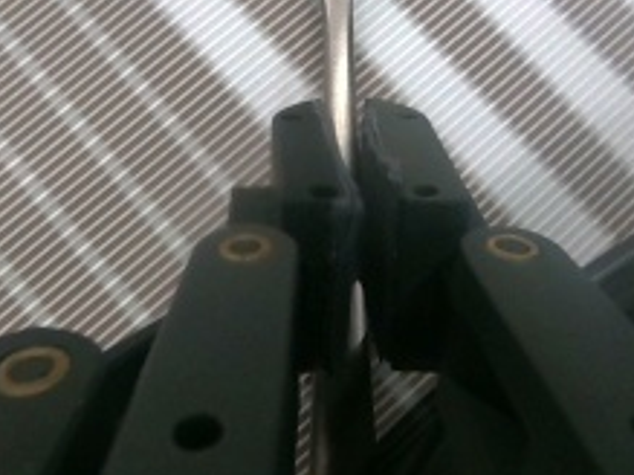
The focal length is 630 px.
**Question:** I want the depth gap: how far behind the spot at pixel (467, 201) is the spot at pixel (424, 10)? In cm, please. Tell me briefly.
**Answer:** The spot at pixel (424, 10) is farther by 3.1 cm.

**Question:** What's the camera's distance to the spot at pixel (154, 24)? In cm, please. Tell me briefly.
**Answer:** 11.0 cm.

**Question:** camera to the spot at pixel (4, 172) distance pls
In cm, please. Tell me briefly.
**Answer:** The camera is 10.6 cm from the spot at pixel (4, 172).

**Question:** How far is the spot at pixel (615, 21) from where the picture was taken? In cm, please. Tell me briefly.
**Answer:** 11.5 cm from the camera.

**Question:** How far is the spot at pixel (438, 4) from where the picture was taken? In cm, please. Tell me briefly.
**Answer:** The spot at pixel (438, 4) sits about 11.3 cm away.

